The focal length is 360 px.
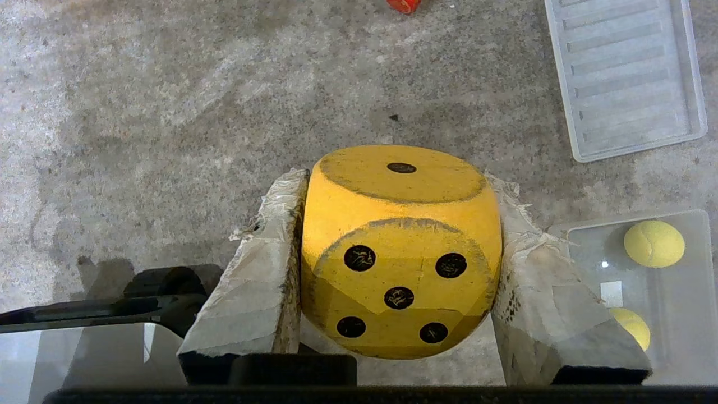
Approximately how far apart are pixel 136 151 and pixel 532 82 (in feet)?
2.052

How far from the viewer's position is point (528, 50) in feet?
1.715

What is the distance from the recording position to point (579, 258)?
0.540 meters

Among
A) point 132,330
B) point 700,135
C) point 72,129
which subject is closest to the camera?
point 132,330

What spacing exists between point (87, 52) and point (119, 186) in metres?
0.220

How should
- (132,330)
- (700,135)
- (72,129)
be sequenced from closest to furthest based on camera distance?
(132,330)
(700,135)
(72,129)

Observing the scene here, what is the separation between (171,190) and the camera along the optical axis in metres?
0.582

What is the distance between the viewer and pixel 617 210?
1.743ft

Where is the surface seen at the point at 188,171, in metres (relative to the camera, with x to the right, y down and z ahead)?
(-0.275, -0.052, 0.577)

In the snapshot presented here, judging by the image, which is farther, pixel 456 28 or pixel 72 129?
pixel 72 129

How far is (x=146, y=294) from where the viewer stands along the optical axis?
472 millimetres

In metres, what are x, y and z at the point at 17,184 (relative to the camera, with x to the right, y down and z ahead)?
(-0.574, -0.033, 0.602)

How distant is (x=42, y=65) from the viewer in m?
0.582

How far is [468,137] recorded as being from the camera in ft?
1.768

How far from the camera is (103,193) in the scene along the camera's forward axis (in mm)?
592

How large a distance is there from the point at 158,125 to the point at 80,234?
0.230 m

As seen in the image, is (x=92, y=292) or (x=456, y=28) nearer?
(x=456, y=28)

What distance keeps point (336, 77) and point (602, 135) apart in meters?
0.403

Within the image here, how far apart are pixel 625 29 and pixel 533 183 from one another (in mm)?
252

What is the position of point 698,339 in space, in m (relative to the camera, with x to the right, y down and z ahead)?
(0.464, 0.184, 0.489)

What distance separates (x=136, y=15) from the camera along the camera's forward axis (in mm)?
564

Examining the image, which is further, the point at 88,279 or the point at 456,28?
the point at 88,279

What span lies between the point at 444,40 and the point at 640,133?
0.317 metres
